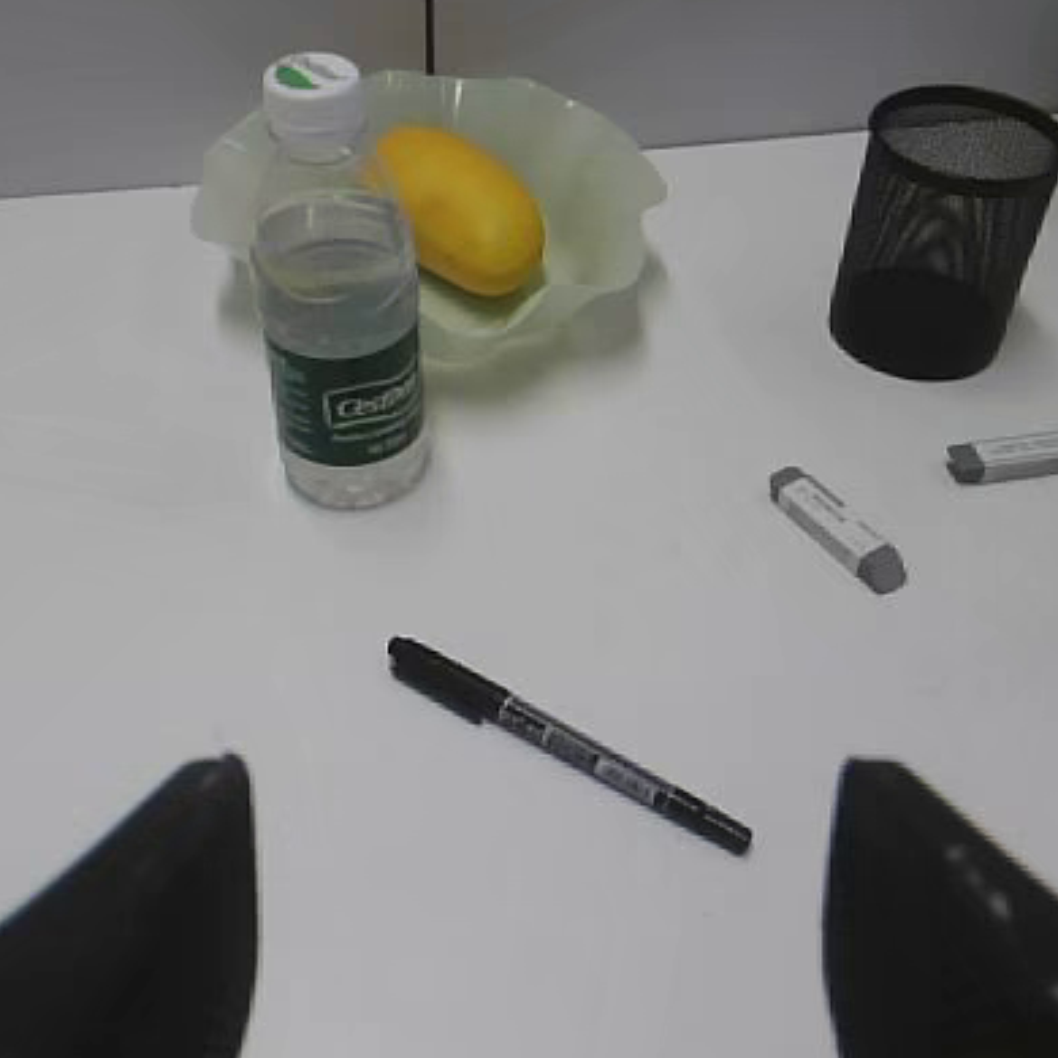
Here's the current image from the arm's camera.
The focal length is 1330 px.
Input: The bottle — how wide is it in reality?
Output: 0.057 metres
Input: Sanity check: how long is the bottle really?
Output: 0.172 metres
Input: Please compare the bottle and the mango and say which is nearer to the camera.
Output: the bottle
